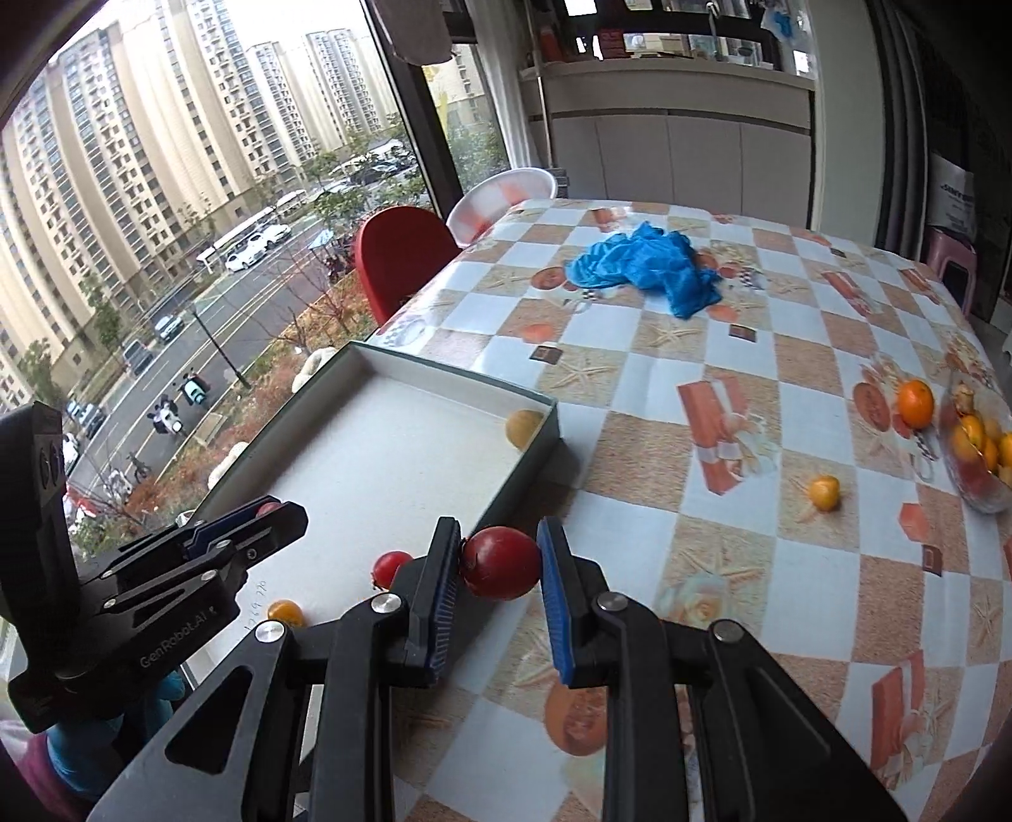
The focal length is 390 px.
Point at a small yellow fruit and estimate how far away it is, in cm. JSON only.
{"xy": [522, 423], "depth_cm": 24.3}
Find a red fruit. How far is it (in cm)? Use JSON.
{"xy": [500, 560], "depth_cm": 10.7}
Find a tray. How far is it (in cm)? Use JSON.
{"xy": [388, 443], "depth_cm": 28.5}
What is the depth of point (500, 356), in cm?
33.0
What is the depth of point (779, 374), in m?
0.243
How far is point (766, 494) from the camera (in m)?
0.191
